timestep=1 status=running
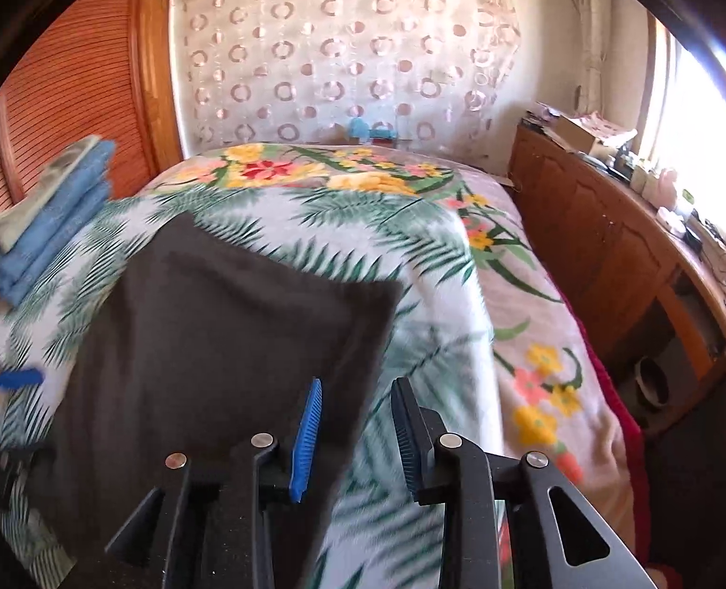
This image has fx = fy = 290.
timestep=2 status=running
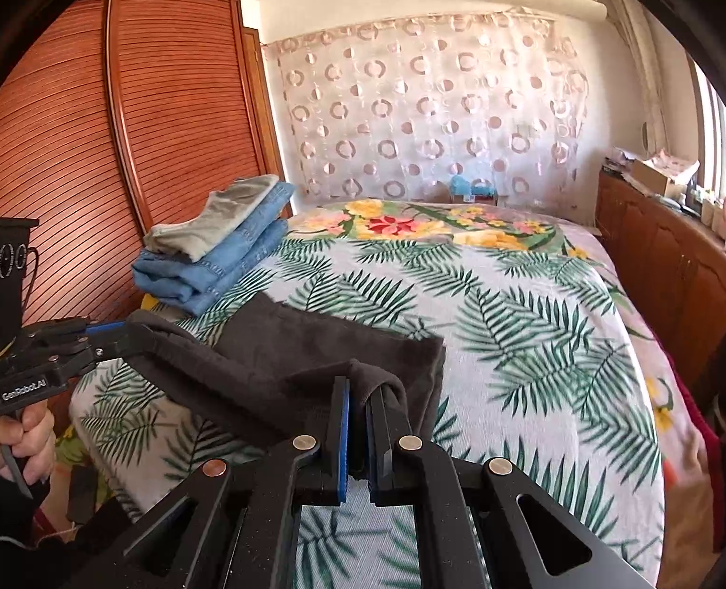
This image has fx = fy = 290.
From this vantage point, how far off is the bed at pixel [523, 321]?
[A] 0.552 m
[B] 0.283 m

[B] 0.283 m

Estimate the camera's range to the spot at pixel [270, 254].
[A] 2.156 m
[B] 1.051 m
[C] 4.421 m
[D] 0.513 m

[D] 0.513 m

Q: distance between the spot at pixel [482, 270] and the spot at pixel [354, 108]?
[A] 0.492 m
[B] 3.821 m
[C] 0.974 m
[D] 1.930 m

[D] 1.930 m

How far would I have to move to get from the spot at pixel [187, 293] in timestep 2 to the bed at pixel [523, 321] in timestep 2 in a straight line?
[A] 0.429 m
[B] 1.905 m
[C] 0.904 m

[A] 0.429 m

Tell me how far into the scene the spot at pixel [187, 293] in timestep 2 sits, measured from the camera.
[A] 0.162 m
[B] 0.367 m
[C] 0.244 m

[B] 0.367 m

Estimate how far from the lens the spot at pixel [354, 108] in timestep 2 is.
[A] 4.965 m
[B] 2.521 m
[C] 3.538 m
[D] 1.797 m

[D] 1.797 m

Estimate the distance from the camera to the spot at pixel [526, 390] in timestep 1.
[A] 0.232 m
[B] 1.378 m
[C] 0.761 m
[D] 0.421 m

[D] 0.421 m

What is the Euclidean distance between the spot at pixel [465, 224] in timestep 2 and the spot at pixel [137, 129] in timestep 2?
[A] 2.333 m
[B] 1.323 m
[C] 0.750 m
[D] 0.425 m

[B] 1.323 m

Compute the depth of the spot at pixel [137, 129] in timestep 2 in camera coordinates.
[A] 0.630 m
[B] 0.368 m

[A] 0.630 m

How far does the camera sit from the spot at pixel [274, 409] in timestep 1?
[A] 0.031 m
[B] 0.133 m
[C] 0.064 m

[B] 0.133 m

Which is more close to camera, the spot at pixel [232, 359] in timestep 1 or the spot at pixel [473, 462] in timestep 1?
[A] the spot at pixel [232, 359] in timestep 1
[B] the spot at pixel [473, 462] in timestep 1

[B] the spot at pixel [473, 462] in timestep 1

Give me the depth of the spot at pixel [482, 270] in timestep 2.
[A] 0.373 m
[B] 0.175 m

[A] 0.373 m

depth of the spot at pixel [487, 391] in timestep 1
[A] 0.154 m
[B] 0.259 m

[A] 0.154 m

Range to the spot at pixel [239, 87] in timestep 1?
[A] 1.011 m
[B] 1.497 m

[B] 1.497 m

